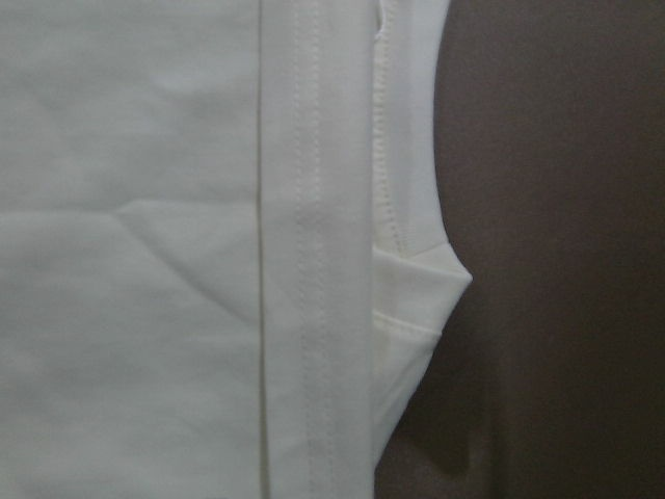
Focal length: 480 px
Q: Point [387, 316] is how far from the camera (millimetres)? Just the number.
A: 161
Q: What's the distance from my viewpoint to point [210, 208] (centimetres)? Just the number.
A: 15.8
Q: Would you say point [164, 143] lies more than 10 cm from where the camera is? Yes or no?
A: yes
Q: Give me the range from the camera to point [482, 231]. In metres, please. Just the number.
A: 0.170
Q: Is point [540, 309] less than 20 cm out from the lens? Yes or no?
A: yes
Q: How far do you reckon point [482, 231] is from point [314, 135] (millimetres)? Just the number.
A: 68
